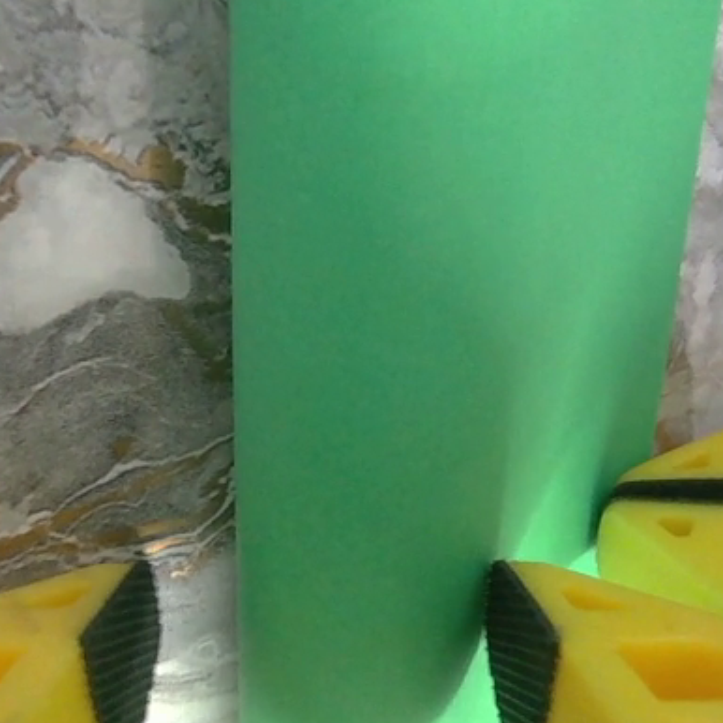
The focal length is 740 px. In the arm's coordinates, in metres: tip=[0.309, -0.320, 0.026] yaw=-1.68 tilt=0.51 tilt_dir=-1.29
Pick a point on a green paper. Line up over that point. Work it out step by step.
Green paper: pixel (474, 53)
Spot straight below the gripper: (321, 601)
Offset right in the picture ~ 0.017 m
Offset up in the picture ~ 0.065 m
Picture right, in the arm's axes = (cos(yaw), sin(yaw)) = (cos(-1.68), sin(-1.68)) = (-0.109, -0.994)
Picture up, in the arm's axes = (-sin(yaw), cos(yaw)) = (0.994, -0.109)
Move = offset right * picture right + offset up * picture up = 0.017 * (-0.109, -0.994) + 0.065 * (0.994, -0.109) = (0.063, -0.024) m
Target = tip + move = (0.309, -0.320) + (0.063, -0.024) = (0.372, -0.344) m
Length of the move = sqrt(0.063**2 + (-0.024)**2) = 0.067 m
Lined up already (within 0.02 m)? 0.067 >= 0.02, so no
